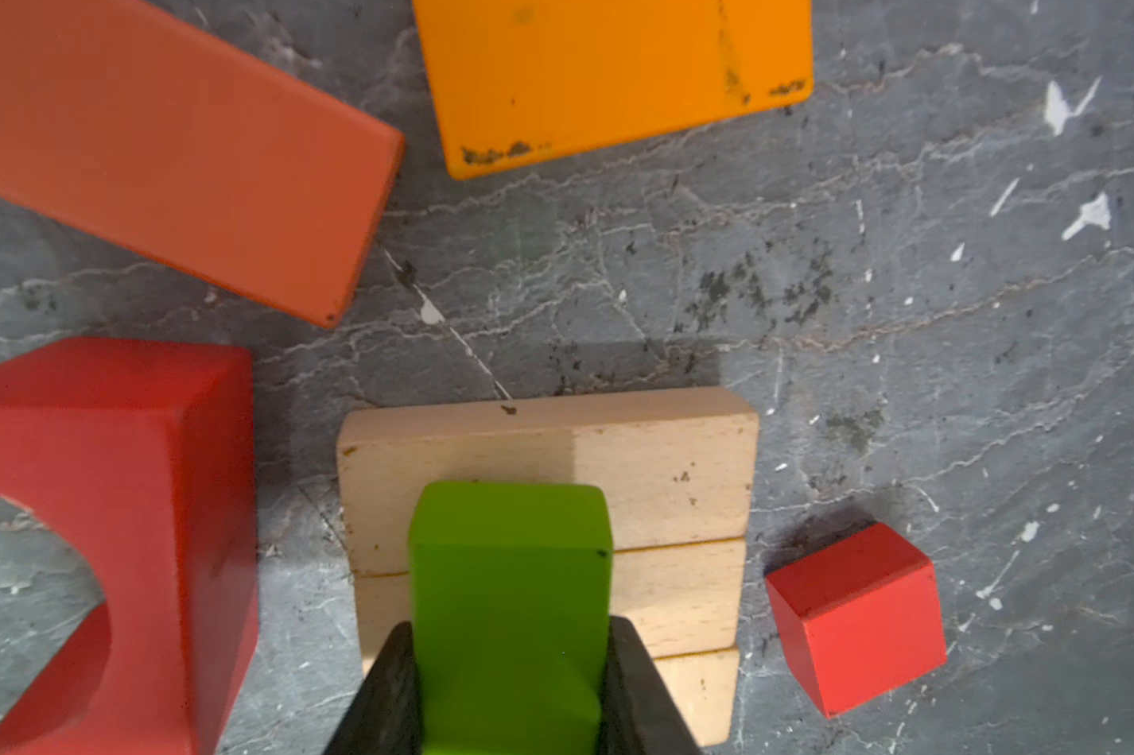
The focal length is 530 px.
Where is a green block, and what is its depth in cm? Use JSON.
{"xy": [510, 548], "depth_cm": 7.5}
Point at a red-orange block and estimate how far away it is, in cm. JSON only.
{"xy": [856, 598], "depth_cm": 11.2}
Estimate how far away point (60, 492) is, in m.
0.068
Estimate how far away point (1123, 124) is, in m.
0.107
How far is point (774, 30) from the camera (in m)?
0.079
